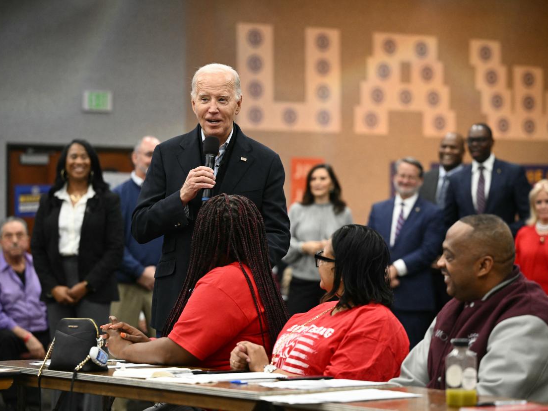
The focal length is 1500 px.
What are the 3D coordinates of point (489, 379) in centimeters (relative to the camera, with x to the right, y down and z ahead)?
(50, 41, 350)

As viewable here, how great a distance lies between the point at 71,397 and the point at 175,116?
9870 mm

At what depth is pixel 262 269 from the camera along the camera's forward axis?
4613 millimetres

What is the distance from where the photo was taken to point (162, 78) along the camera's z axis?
1428cm

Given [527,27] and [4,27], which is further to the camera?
[527,27]

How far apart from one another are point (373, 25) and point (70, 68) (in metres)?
3.48

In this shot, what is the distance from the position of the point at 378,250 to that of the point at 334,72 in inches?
435

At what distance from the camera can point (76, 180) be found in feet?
27.9

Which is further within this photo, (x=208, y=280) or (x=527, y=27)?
(x=527, y=27)

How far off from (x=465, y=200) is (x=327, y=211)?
124 centimetres

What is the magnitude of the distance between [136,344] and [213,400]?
42.7 inches

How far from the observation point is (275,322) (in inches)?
182

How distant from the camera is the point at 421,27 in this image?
52.4 ft

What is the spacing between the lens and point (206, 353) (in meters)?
4.37

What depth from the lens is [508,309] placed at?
11.9ft

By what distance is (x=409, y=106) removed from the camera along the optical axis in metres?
15.9

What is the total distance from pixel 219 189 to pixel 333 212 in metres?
5.22

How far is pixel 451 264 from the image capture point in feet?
12.6

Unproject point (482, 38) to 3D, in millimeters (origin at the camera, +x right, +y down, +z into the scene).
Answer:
(2282, -1821, 16378)

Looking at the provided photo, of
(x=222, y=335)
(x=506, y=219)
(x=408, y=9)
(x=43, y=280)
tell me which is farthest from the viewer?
(x=408, y=9)

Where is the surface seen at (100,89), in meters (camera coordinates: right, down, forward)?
(-1.62, -1.08, 13.97)

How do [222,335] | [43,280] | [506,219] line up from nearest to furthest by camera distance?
[222,335] → [43,280] → [506,219]

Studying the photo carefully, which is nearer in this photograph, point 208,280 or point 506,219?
point 208,280
